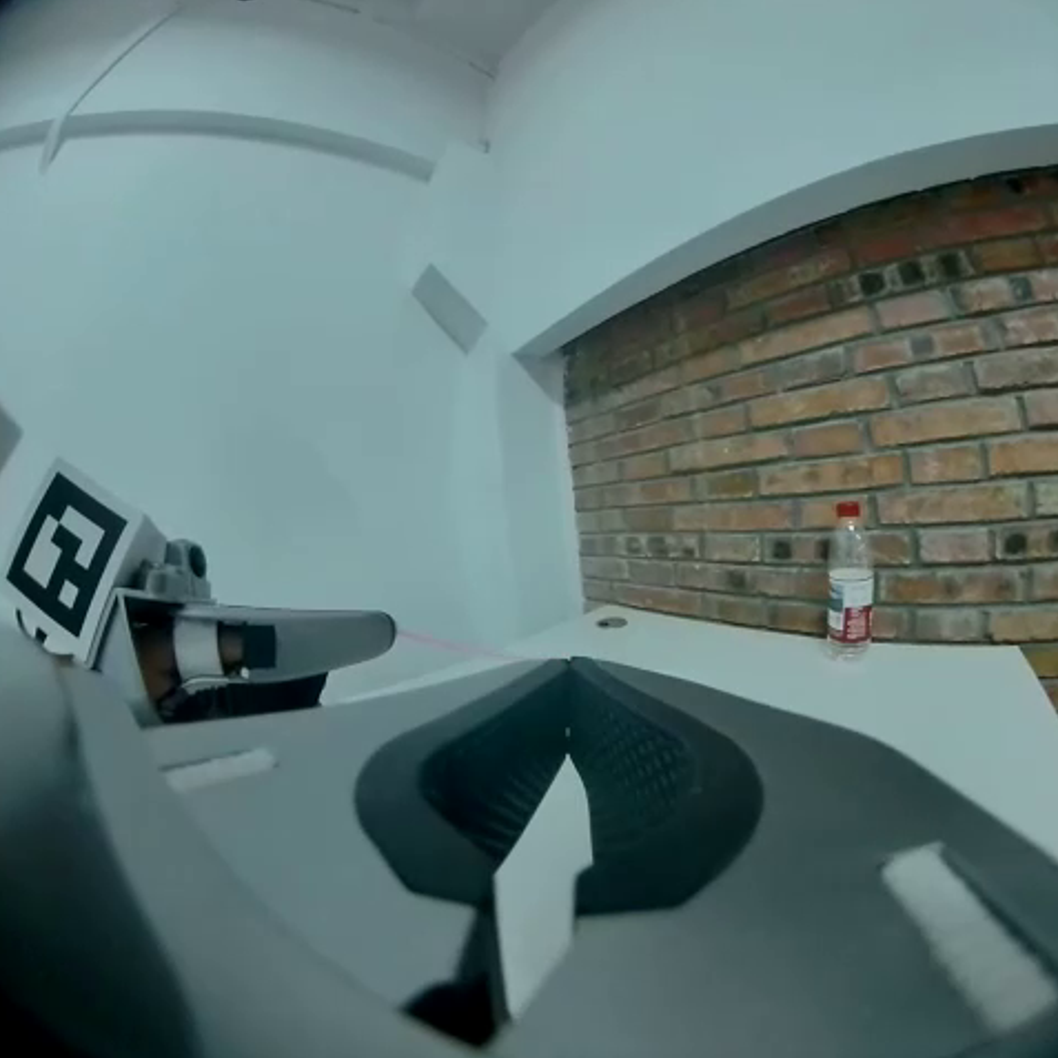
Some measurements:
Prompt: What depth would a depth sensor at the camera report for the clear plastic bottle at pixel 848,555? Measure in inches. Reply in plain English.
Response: Maybe 15 in.

